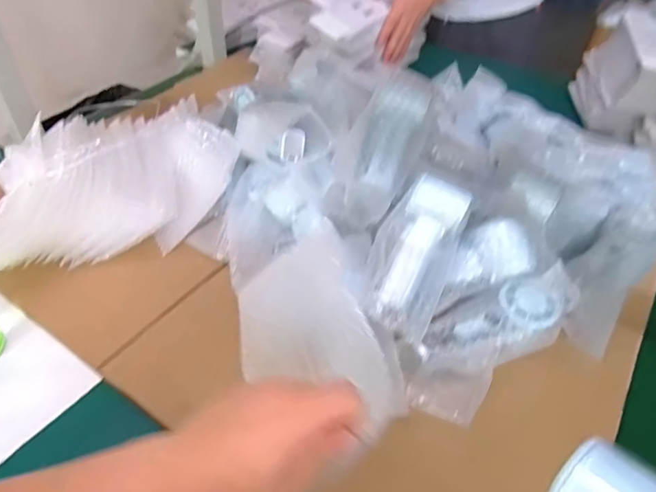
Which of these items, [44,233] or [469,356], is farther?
[44,233]

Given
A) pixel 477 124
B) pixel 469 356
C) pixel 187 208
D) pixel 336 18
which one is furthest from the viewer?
pixel 336 18

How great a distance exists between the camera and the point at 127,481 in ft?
0.902

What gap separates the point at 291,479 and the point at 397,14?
865 millimetres

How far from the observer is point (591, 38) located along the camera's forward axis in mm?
1076

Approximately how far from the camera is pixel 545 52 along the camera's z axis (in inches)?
44.23

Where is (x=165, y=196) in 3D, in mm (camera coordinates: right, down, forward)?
(-205, -63, 608)

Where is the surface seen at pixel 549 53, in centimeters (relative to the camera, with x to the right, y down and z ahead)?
(48.1, -42.0, 112.0)

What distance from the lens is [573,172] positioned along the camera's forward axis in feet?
2.231

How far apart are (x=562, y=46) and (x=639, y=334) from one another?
780 mm

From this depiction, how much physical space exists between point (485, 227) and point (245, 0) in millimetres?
846

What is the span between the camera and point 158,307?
55.2 cm

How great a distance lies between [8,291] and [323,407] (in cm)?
47.6

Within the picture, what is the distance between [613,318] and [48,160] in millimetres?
689

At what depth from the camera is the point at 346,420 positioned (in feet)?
0.969

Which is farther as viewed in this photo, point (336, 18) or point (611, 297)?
point (336, 18)

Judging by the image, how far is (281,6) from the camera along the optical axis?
3.713 feet

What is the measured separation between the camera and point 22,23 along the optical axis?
110.2cm

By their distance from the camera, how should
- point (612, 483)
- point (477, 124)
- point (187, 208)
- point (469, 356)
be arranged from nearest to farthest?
point (612, 483), point (469, 356), point (187, 208), point (477, 124)

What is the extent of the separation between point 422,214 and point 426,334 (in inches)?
4.92

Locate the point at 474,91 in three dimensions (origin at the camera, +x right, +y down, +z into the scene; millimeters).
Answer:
(235, -250, 821)

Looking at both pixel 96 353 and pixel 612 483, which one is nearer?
pixel 612 483

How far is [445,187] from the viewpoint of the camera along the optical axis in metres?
0.519
